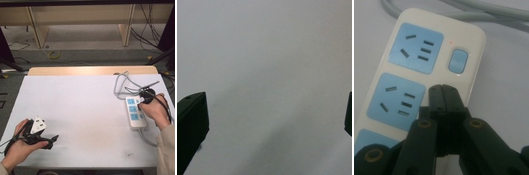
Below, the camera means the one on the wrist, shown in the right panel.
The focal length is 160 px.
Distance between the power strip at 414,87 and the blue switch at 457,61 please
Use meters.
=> 0.037 m
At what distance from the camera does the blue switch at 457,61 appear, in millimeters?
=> 117 mm
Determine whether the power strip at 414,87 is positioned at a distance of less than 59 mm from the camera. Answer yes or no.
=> no
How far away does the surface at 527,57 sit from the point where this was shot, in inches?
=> 6.0 in
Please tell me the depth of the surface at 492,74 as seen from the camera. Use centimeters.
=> 14.7 cm
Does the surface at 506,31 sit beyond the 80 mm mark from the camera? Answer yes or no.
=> yes
